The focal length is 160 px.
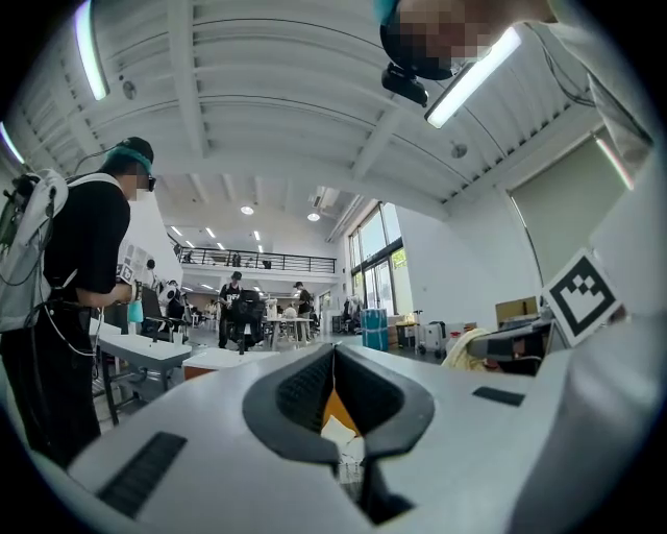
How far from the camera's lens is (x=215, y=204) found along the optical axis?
19.630 ft

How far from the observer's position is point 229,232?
6123mm

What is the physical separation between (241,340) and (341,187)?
2031 millimetres

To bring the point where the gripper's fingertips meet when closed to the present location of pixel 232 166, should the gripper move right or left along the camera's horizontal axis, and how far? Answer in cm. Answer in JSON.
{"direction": "left", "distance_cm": 115.5}

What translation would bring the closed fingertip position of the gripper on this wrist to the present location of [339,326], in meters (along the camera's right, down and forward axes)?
(0.288, 2.647, 6.650)

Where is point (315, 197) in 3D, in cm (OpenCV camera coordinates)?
(-66.2, -263.6, 571.6)

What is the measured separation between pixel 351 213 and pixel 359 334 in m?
4.811

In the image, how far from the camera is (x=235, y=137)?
4.325 feet

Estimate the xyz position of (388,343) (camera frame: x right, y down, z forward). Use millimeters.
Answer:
(1213, 1686, 3136)

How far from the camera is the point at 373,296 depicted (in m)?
5.537

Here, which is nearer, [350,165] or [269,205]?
[350,165]

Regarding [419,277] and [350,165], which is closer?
[350,165]

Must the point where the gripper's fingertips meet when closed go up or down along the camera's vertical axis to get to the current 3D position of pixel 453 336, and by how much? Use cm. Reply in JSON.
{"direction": "down", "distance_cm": 87.7}

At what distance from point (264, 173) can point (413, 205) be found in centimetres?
225.4

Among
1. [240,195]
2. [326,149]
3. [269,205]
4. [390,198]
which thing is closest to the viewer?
[326,149]

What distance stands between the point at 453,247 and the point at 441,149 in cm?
174.1

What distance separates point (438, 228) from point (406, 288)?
186.9 cm

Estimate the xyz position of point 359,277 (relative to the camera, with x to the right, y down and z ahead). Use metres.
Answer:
(1.125, 0.488, 6.630)

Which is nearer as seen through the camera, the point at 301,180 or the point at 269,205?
the point at 301,180

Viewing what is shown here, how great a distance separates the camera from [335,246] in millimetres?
7807

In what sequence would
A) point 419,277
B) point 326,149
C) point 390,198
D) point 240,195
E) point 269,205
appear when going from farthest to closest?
point 269,205, point 240,195, point 419,277, point 390,198, point 326,149

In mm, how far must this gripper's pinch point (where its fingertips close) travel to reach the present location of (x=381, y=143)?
1973

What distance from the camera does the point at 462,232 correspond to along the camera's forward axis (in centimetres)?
233.0

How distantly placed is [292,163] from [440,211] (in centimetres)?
264.5

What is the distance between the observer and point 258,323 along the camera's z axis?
2228 millimetres

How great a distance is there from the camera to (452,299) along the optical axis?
2475 mm

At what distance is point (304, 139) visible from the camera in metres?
1.499
